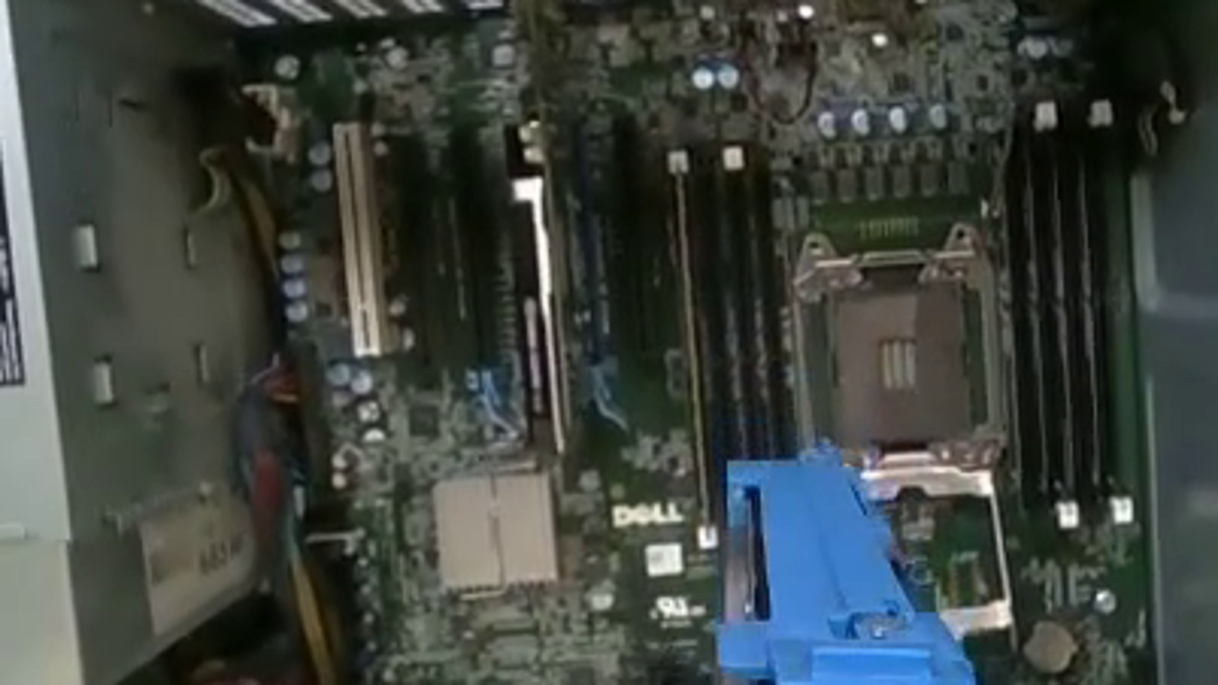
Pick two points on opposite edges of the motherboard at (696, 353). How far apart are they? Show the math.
Real span ≈ 31.8 cm
Opposite edges: (297, 361), (1133, 346)
Span in pixels = √((1133 - 297)² + (361 - 346)²) = 836 px
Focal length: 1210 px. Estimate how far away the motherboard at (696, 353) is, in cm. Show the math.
Depth = focal length × real span / span in pixels = 1210 × 31.8 / 836 = 46.0 cm
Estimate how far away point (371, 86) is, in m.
0.452
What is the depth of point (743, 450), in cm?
45.5
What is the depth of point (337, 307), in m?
0.455
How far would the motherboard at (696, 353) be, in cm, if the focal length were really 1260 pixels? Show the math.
Depth = focal length × real span / span in pixels = 1260 × 31.8 / 836 = 47.9 cm
